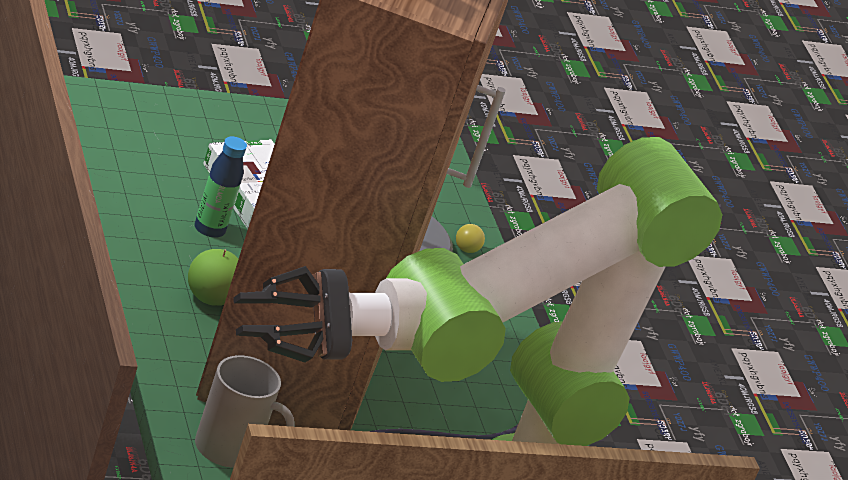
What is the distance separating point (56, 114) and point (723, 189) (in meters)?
2.431

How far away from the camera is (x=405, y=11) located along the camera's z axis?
344.5 centimetres

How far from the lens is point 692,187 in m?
3.525

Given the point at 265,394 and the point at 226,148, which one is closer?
the point at 265,394

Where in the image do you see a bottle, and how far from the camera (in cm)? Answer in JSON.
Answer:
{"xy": [221, 189], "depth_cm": 401.2}

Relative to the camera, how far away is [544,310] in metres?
5.428

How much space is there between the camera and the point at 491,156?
579.3cm

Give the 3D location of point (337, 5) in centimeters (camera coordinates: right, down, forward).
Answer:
(-9.7, -26.4, 344.4)

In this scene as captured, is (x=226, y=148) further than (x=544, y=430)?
Yes

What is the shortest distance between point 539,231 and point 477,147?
37.6 cm

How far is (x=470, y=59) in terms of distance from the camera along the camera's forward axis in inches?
135.97

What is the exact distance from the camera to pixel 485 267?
11.427 ft

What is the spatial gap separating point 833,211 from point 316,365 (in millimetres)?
2477

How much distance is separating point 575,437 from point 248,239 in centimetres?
46.3

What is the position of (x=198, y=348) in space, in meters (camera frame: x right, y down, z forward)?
(-0.284, 0.137, 3.851)

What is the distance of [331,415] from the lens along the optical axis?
373.8 centimetres

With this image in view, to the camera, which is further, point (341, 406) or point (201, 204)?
point (201, 204)

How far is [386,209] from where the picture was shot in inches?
140.55
